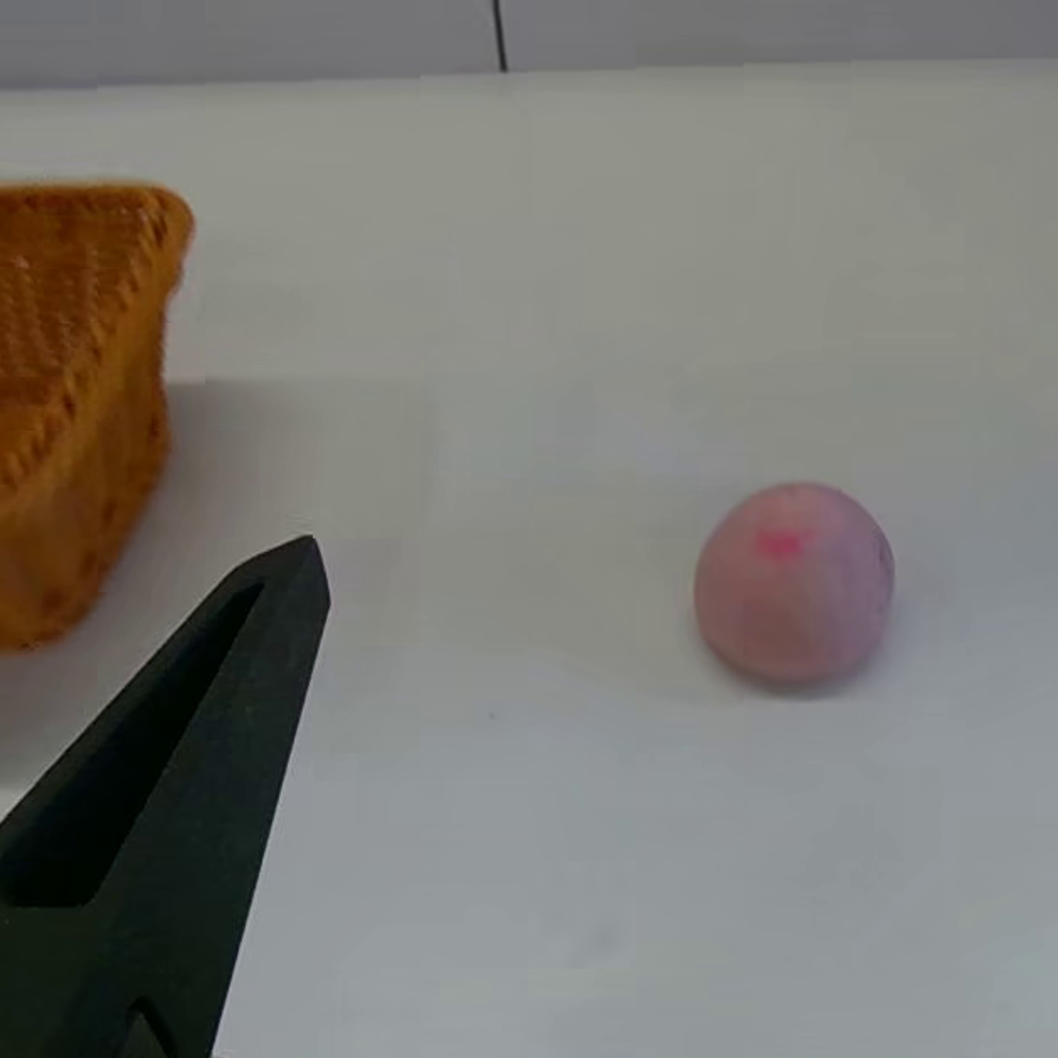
> What would you say the width of the small pale-pink rounded peach is, in inches? Roughly is fine. Don't use digits.
two inches
> Please tell me the depth of the small pale-pink rounded peach as seen from the camera. In inches, please. Roughly is fine. Don't use digits.
twelve inches
